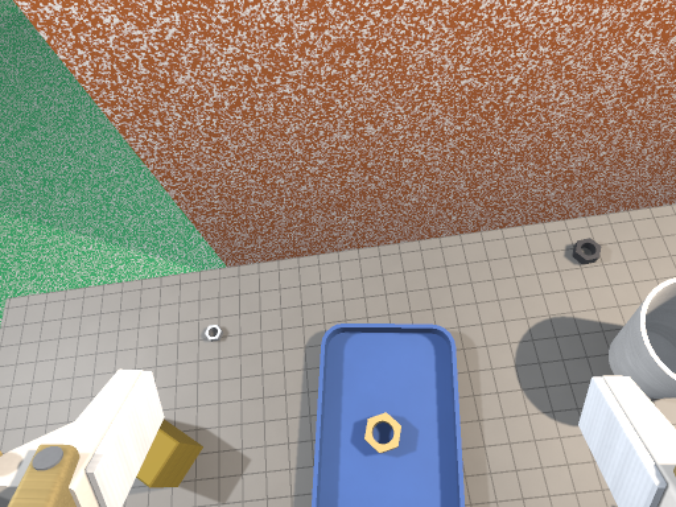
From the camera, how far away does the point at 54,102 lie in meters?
1.73

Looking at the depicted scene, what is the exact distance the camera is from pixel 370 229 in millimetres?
1161

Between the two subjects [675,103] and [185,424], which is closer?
[185,424]

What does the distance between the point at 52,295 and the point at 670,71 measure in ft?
3.04

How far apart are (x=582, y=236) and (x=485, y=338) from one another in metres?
0.13

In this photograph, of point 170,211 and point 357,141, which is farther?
point 170,211

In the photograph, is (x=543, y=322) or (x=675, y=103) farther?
(x=675, y=103)

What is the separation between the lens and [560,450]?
1.194ft

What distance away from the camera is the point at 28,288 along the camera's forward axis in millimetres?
1420

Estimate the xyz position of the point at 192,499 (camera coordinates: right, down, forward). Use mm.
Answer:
(-113, 191, 378)

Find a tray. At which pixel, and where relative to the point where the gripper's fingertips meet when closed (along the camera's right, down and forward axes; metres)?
(402, 390), offset (0.045, 0.079, 0.287)

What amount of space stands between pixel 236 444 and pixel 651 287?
0.37m

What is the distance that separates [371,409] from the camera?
1.273 ft

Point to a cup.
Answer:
[638, 350]

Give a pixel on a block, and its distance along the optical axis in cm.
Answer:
(168, 457), 34.4 cm

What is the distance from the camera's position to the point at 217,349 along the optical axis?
0.43 meters

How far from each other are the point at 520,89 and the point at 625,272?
46.4 cm

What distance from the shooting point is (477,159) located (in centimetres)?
94.5

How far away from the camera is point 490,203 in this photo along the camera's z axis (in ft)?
3.64

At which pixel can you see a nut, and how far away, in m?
[374, 424], 0.370 m

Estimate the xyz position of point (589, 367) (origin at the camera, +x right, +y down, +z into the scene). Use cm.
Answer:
(19.9, 9.1, 38.6)
